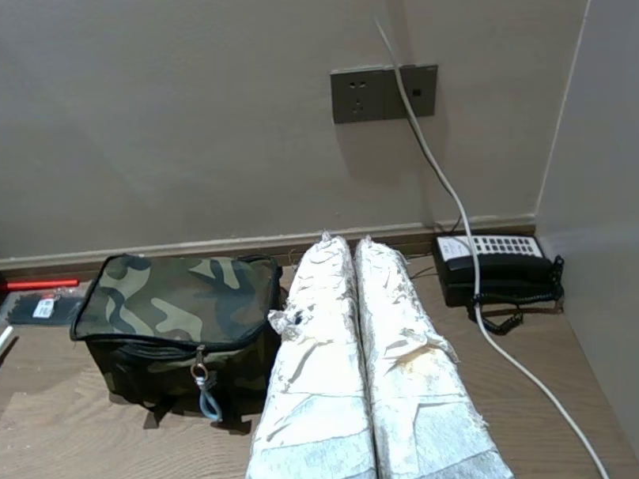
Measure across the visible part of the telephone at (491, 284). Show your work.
Real span ≈ 21.7 cm
Edges: (440, 284), (561, 284)
Span in the image = 561 - 440 = 121 px
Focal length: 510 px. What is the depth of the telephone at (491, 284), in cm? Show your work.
Distance = focal length × real span / span in the image = 510 × 21.7 / 121 = 91.5 cm
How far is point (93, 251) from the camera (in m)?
1.10
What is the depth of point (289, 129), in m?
0.90
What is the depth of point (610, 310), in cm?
78.8
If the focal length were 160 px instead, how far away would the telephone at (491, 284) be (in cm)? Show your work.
Distance = focal length × real span / span in the image = 160 × 21.7 / 121 = 28.7 cm
